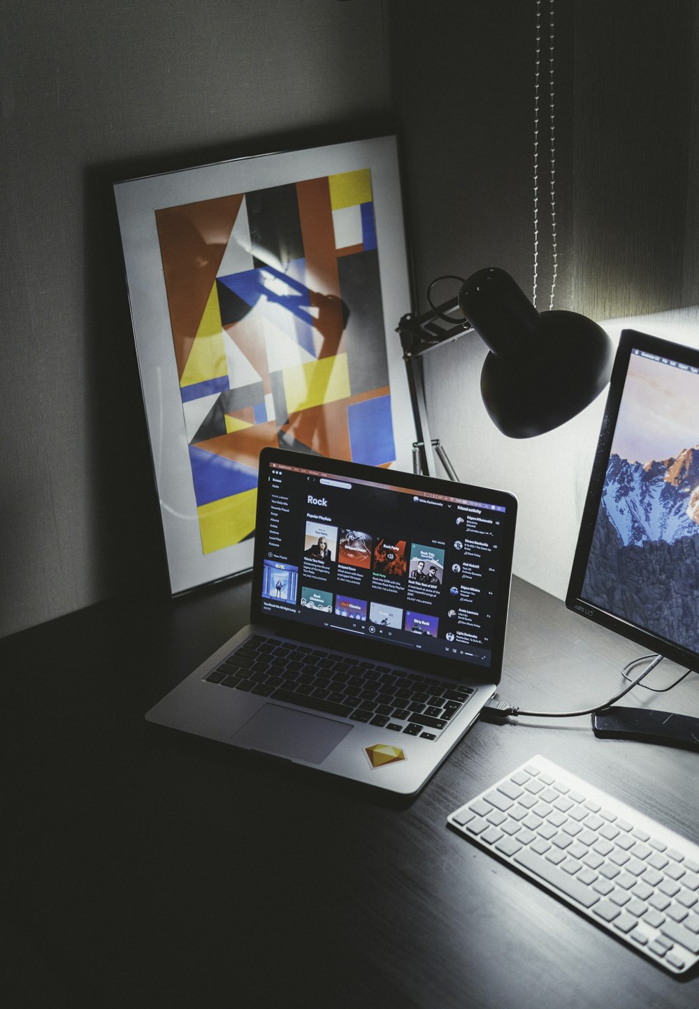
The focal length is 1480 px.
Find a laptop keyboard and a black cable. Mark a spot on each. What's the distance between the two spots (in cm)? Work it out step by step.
Laptop keyboard: at (342, 685), depth ≈ 155.1 cm
Black cable: at (515, 711), depth ≈ 152.0 cm
Offset in the image plane ≈ 18.0 cm
Depth offset = 155.1 − 152.0 = 3.1 cm
Distance = √(offset in the image plane² + depth offset²) = √(18.0² + 3.1²) = 18.3 cm
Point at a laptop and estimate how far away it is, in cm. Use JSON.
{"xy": [361, 623], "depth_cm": 160.3}
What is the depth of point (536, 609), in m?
1.73
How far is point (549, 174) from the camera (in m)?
1.60
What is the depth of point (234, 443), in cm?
176.5
